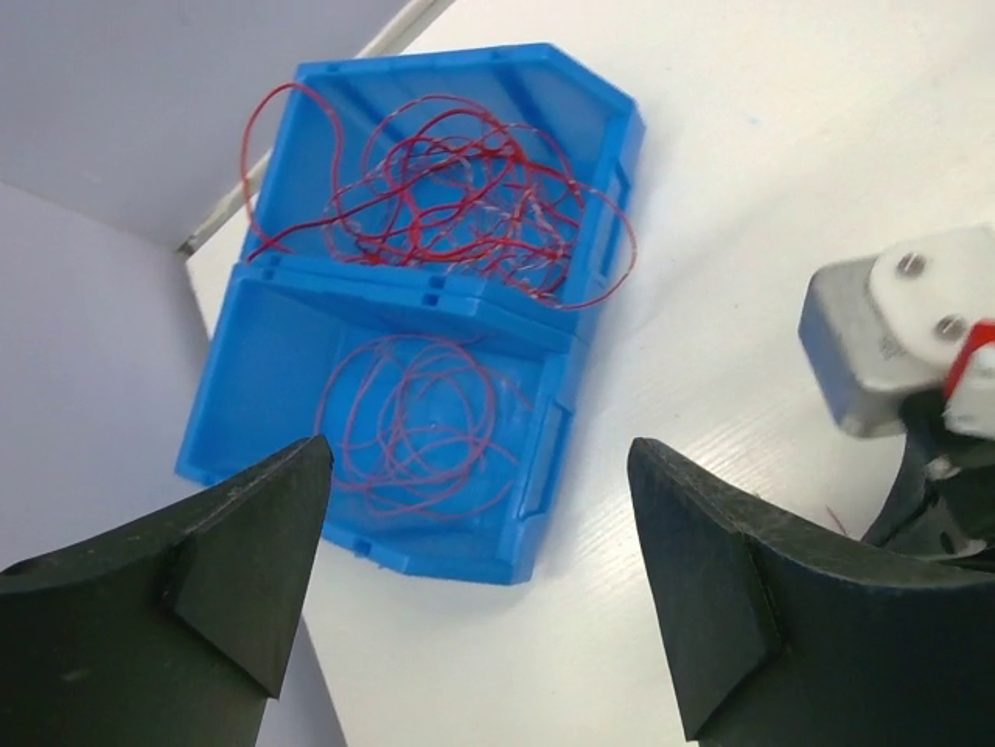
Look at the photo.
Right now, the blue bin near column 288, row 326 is 34.5 cm from the gripper tips.
